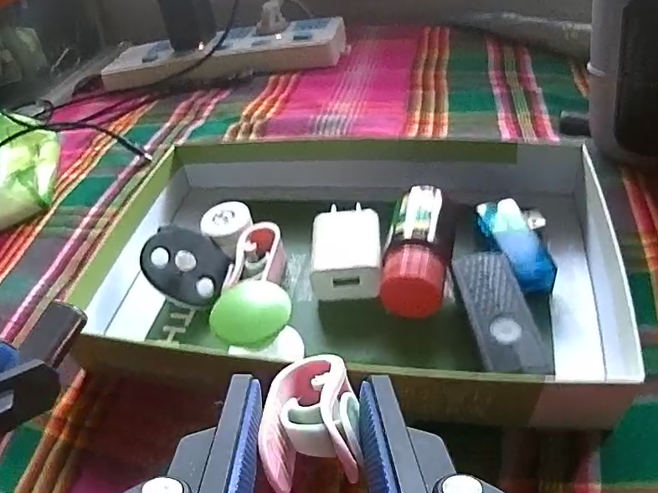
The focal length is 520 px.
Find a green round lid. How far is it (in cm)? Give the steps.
Location: (249, 314)
Endpoints: (222, 340), (277, 285)
Apparent span = √((277 - 222)² + (340 - 285)²) = 78 px
Physical span ≈ 3.2 cm
Distance from the camera = focal length × physical span / apparent span = 520 × 3.2 / 78 = 21.3 cm
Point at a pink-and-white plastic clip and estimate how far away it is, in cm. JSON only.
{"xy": [310, 412], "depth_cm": 12.2}
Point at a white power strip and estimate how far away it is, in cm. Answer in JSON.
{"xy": [315, 42], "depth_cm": 43.5}
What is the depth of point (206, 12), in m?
0.480
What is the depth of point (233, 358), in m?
0.183
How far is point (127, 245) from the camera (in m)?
0.265
